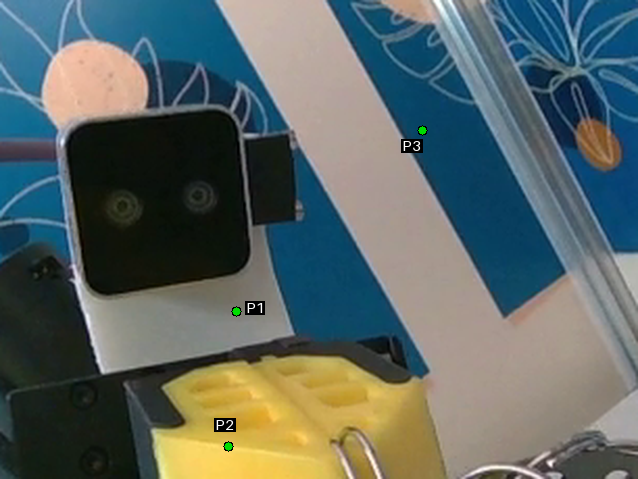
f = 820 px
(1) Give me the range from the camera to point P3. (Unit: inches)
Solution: Maybe 35.9 inches.
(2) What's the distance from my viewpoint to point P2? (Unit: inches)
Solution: About 4.9 inches.
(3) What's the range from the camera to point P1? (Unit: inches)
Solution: It's roughly 7.9 inches from the lens.
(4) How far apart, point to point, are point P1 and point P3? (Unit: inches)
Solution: Around 29.0 inches, point to point.
